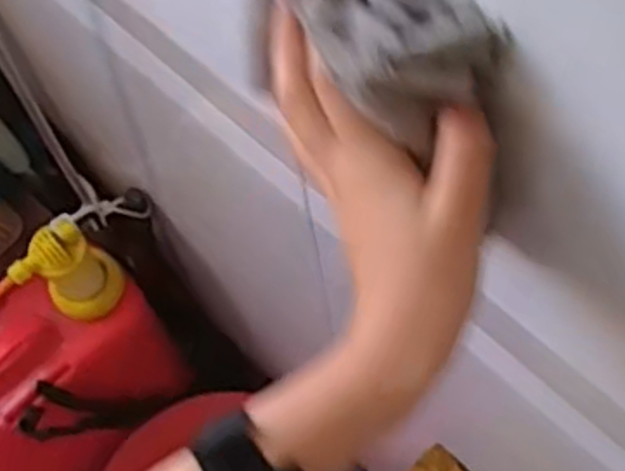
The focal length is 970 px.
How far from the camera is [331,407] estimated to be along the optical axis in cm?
36.3

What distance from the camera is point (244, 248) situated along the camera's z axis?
1.12 meters

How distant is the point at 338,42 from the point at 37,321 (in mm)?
870

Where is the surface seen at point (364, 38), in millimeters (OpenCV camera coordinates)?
(18, -67, 326)

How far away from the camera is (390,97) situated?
1.120 ft

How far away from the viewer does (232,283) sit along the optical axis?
114.4 cm

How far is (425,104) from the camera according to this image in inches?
13.56

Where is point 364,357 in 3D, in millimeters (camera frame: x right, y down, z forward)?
(20, 45, 367)

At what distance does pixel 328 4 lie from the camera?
336 millimetres

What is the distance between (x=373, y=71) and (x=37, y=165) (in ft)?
3.01

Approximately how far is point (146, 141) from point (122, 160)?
35mm

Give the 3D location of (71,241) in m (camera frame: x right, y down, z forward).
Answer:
(-0.252, 0.005, 1.027)

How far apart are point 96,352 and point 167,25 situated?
391 millimetres

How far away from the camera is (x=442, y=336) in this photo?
1.192 feet

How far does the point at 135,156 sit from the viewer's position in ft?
3.53

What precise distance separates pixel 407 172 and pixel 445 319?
0.187ft

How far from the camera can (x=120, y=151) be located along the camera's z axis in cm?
107.4

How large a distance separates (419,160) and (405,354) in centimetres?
7.2
